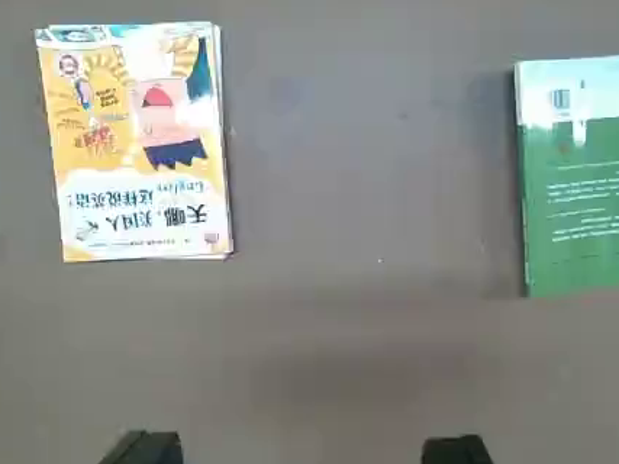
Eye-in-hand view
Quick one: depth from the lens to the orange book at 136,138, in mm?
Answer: 587
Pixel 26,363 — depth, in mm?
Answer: 646
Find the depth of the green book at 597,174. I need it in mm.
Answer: 569
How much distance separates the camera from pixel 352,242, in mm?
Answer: 611
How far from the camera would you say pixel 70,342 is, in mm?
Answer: 641
